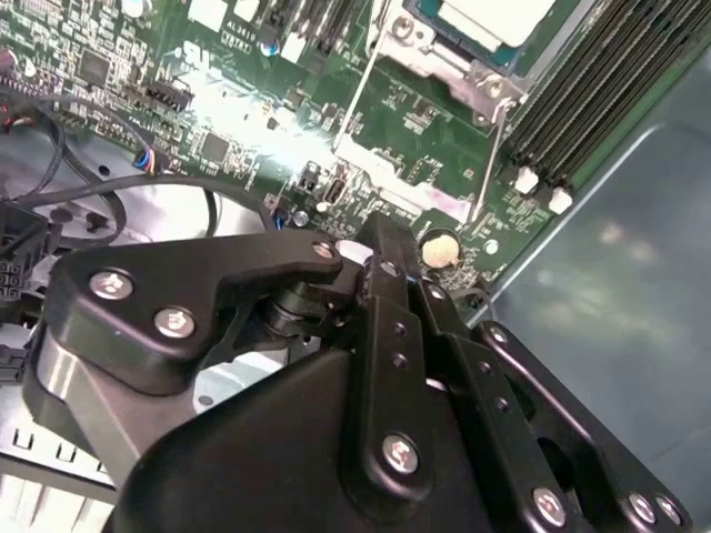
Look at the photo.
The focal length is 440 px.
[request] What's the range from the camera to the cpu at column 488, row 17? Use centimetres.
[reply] 17.0 centimetres
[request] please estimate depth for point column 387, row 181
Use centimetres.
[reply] 21.5 centimetres
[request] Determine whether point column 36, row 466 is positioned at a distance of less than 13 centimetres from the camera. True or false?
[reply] False
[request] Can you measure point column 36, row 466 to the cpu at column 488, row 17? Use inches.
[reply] 11.2 inches
